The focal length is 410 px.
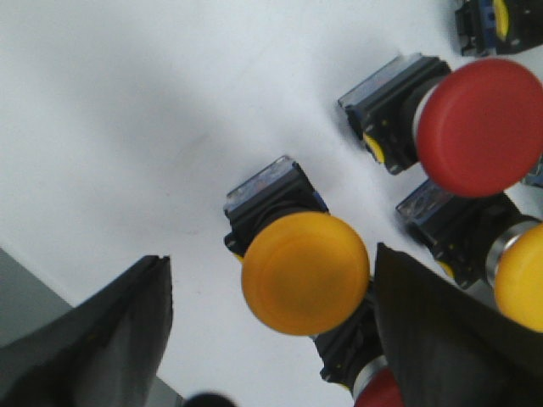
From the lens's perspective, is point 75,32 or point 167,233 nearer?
point 75,32

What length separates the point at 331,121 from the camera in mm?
187

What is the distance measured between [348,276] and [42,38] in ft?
0.47

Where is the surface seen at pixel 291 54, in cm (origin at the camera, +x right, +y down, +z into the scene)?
(0.8, -5.5, 17.7)

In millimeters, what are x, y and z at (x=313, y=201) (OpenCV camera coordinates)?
(16, 6, 158)

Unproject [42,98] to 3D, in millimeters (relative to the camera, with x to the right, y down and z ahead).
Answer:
(-92, -34, 168)

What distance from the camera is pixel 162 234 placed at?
7.47 inches

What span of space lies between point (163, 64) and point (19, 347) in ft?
0.42

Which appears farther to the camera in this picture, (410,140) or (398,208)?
(398,208)

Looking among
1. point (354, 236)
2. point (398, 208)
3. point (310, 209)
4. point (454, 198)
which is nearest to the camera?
point (354, 236)

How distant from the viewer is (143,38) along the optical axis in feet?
0.55

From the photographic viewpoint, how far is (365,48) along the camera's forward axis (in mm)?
181

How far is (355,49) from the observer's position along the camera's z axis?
0.592ft

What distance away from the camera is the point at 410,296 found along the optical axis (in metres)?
0.10

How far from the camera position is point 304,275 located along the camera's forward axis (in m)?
0.12

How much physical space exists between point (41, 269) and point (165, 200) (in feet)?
0.21

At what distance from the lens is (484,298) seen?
222 millimetres

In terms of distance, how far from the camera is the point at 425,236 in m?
0.18

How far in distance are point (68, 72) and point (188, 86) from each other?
0.05 meters

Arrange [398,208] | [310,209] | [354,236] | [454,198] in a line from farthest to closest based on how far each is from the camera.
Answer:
[398,208] > [454,198] > [310,209] > [354,236]

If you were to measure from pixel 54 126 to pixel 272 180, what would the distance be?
0.09 metres

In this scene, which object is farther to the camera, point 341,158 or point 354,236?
point 341,158
